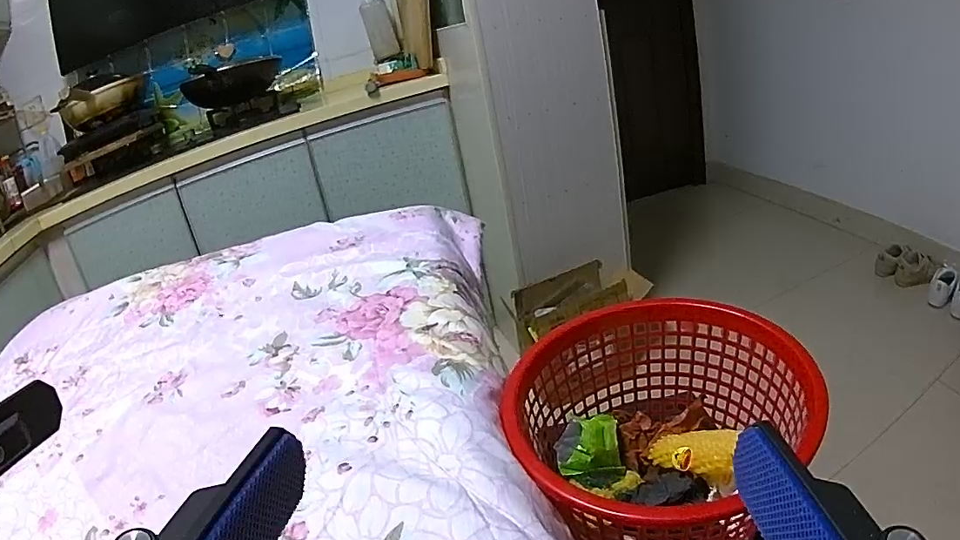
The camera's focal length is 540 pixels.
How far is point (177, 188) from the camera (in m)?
1.12
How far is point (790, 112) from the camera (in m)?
1.94
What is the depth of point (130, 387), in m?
0.38
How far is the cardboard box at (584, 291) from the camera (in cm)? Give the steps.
Physical span ≈ 33.6 cm
Edges: (515, 323), (632, 270)
Apparent span = √((632 − 515)² + (323 − 270)²) = 128 px
Depth = focal length × physical span ÷ apparent span = 540 × 33.6 ÷ 128 = 141.8 cm
